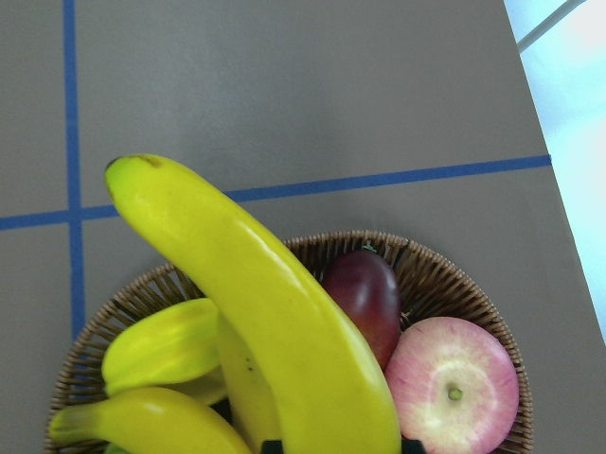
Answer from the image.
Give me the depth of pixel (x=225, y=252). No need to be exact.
It's roughly 0.13 m from the lens.
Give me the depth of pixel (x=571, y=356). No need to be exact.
It's roughly 0.35 m from the lens.
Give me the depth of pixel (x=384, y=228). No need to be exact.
It's roughly 0.36 m from the lens.
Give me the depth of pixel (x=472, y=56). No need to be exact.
It's roughly 0.41 m from the lens.
